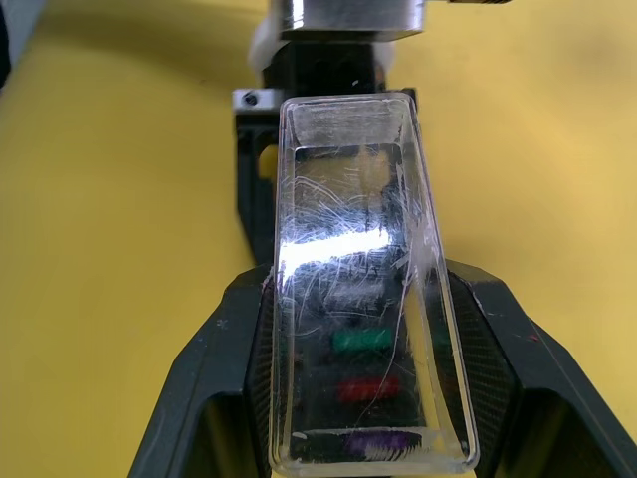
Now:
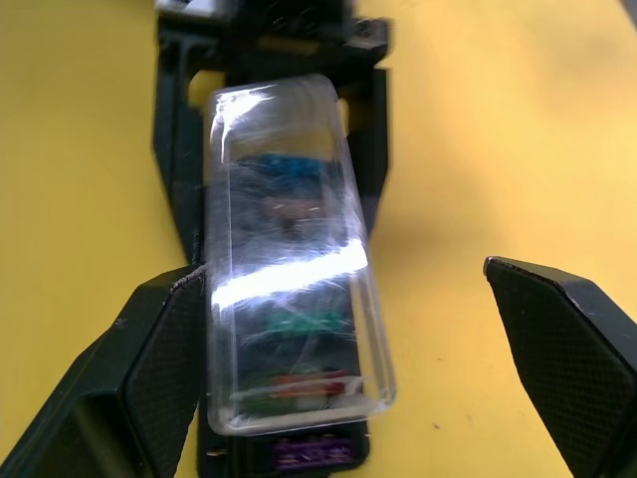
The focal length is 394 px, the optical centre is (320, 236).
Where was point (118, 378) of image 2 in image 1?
on the gripper
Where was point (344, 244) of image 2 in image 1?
moved
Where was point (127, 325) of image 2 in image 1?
on the gripper
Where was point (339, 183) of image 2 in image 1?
moved
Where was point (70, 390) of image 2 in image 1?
on the gripper
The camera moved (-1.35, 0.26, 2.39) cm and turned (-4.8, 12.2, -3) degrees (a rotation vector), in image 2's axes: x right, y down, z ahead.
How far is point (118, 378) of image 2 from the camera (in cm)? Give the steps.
Match in image 1: it moves with the camera, so can't triangulate
Depth by eye ≈ 5.8 cm
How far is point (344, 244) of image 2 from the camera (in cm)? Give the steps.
Match in image 1: it moved, so can't triangulate
Depth by eye ≈ 11.2 cm
